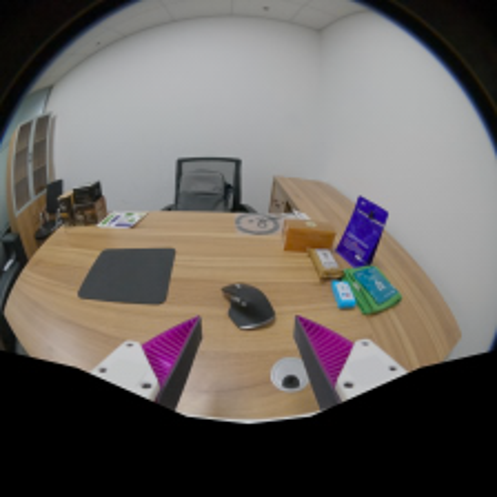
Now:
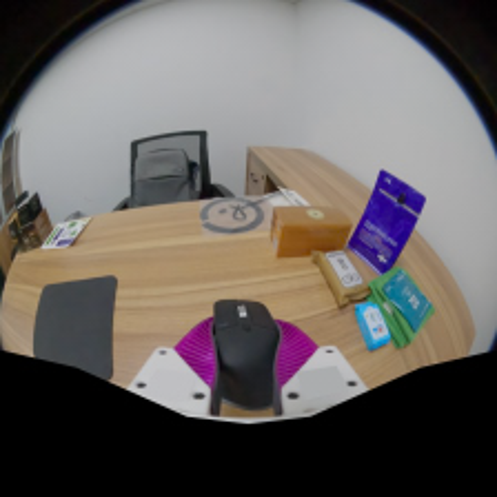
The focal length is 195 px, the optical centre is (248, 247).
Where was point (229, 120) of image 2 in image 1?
[259, 151]
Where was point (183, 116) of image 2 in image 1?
[219, 142]
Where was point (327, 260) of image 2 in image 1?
[315, 253]
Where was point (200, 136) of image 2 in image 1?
[235, 163]
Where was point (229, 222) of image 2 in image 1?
[255, 228]
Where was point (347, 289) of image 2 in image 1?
[325, 269]
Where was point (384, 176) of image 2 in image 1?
[361, 200]
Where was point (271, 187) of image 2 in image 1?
[288, 210]
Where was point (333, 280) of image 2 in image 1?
[318, 264]
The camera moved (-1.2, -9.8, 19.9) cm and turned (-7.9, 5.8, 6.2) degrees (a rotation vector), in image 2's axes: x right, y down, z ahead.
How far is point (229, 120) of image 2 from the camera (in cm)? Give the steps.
Same point in image 1: (259, 151)
Lens distortion: too large to triangulate
Depth ≈ 131.0 cm
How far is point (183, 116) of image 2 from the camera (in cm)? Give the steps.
Same point in image 1: (219, 142)
Lens distortion: too large to triangulate
Depth ≈ 120.2 cm
